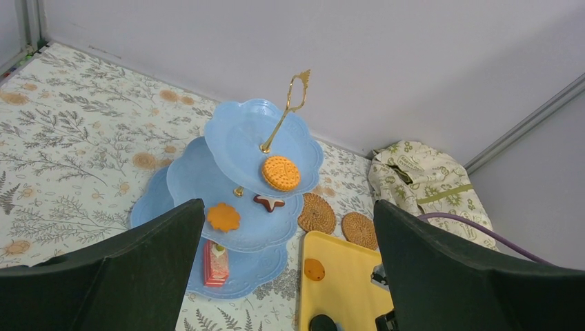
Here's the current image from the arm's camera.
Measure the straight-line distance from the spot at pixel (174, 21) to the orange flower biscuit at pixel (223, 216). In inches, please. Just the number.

17.9

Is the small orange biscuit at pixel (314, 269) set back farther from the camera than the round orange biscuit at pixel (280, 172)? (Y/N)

Y

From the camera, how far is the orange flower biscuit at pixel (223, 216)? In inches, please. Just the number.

15.2

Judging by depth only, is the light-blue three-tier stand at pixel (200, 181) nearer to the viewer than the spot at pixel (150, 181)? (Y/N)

Y

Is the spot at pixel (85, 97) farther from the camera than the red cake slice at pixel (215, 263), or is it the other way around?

spot at pixel (85, 97)

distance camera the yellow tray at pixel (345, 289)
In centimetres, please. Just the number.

54.2

